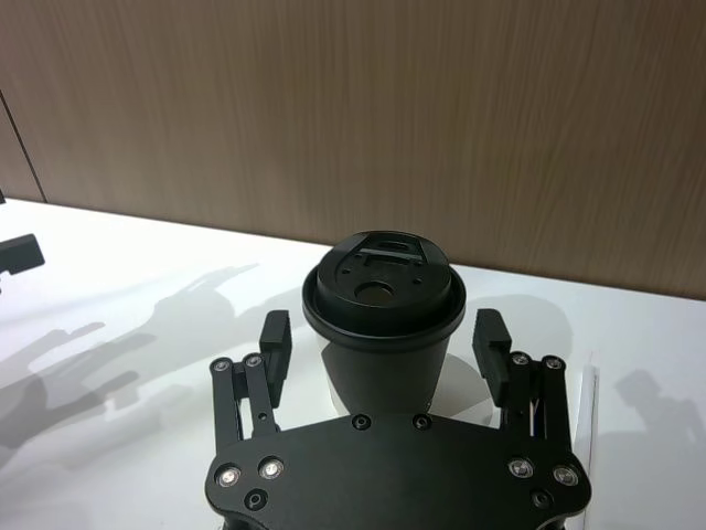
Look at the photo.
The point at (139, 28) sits 419 mm from the camera.
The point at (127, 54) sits 437 mm from the camera.
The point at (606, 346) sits 332 mm from the camera.
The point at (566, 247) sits 395 mm from the camera.
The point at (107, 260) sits 458 mm from the camera.
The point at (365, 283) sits 226 mm from the camera.
